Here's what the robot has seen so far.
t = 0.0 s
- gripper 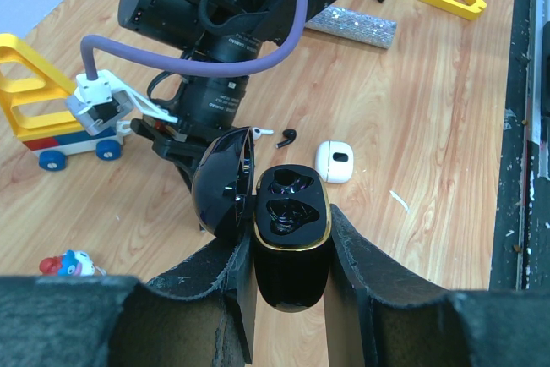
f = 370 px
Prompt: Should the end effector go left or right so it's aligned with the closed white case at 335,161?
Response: right

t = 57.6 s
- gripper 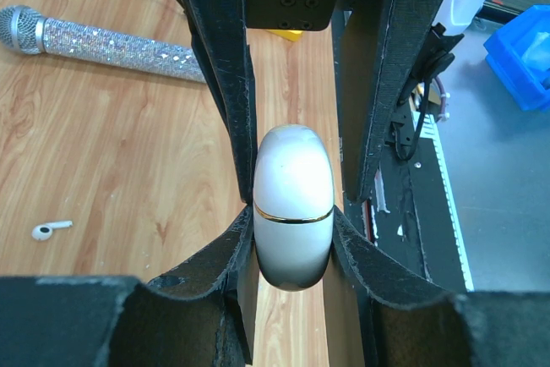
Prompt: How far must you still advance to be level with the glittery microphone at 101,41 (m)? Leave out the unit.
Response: 0.288

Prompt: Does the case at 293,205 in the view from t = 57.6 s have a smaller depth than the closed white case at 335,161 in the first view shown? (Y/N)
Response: Y.

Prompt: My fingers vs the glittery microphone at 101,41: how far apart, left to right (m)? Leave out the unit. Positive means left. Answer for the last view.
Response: 0.221

